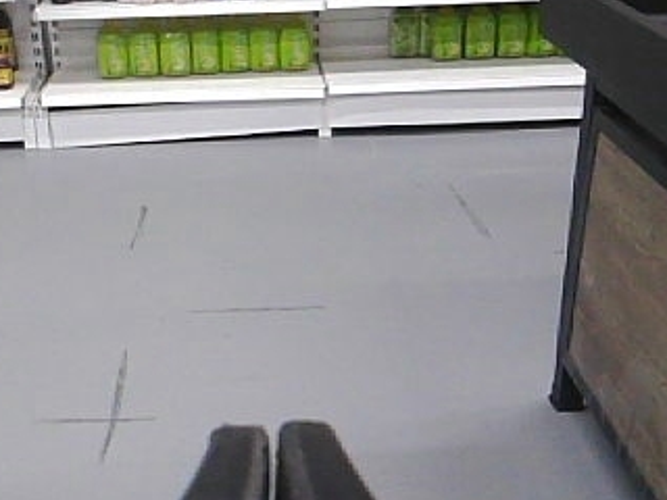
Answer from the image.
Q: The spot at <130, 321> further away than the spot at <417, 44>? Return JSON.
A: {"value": false}
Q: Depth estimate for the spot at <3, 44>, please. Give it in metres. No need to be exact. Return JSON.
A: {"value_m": 3.3}
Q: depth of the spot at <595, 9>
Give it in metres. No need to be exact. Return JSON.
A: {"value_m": 1.4}
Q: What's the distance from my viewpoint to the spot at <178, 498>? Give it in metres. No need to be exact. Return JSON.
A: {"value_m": 1.6}
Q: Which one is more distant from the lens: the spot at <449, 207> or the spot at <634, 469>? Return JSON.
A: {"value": "spot at <449, 207>"}
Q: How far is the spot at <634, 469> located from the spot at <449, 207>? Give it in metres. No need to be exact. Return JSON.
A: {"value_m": 1.3}
